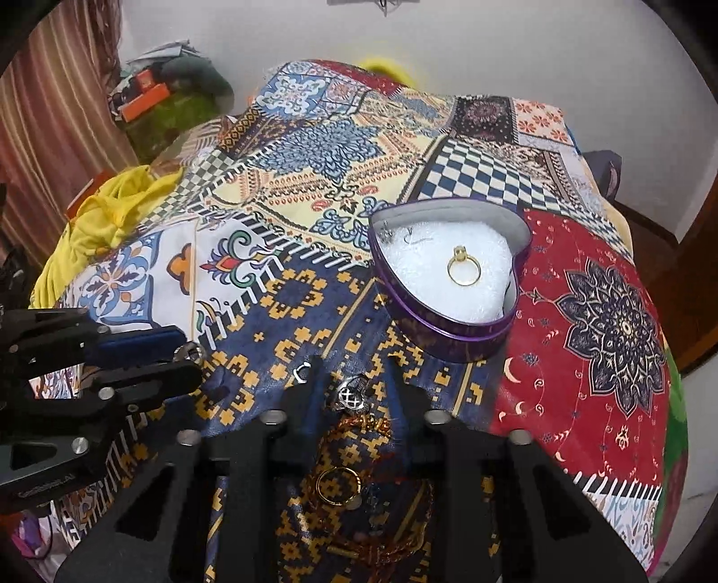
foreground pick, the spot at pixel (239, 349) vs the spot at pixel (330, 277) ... spot at pixel (239, 349)
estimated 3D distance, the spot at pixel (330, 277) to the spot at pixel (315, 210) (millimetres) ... 71
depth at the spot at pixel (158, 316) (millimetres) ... 143
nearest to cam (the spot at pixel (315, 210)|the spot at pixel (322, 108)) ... spot at pixel (315, 210)
